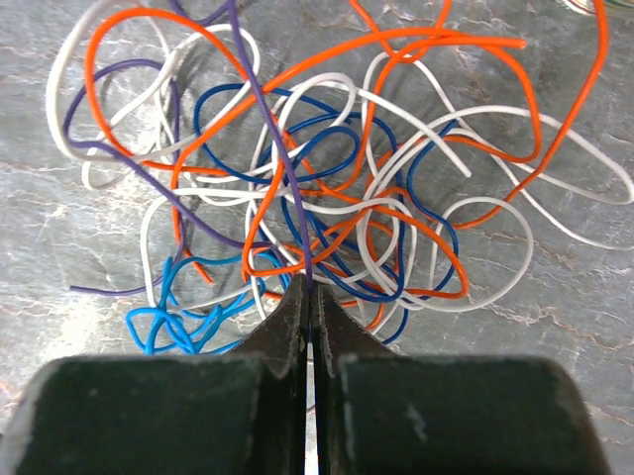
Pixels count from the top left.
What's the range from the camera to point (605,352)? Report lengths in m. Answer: 0.177 m
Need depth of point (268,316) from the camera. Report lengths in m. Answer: 0.103 m
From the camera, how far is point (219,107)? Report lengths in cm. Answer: 14.0 cm
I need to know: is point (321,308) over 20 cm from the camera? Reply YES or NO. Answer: NO
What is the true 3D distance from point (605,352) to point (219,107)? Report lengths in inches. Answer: 7.9 in
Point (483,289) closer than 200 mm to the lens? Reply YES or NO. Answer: YES
